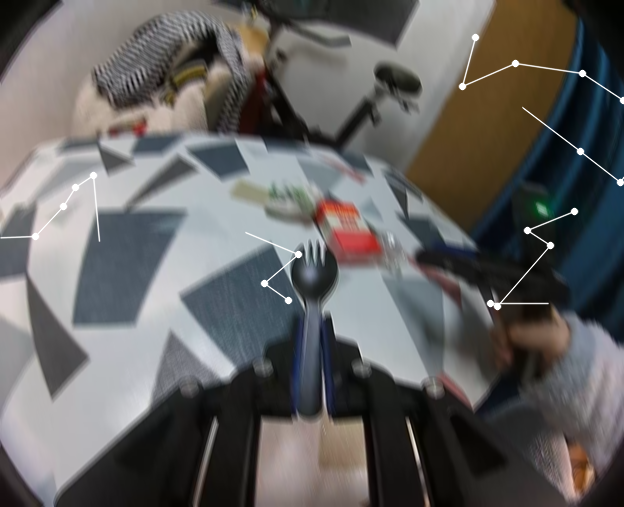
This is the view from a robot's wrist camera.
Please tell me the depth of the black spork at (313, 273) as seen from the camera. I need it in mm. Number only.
150
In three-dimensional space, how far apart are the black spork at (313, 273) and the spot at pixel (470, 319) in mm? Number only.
271
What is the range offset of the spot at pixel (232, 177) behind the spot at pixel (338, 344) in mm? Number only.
226
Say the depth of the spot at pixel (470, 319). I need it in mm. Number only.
278
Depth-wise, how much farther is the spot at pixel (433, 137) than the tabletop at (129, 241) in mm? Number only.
382
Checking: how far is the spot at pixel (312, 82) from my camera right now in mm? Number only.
1038
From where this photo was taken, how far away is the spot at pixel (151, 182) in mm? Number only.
256
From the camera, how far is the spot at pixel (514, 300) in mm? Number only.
172
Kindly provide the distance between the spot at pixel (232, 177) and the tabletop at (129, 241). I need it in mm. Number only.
181
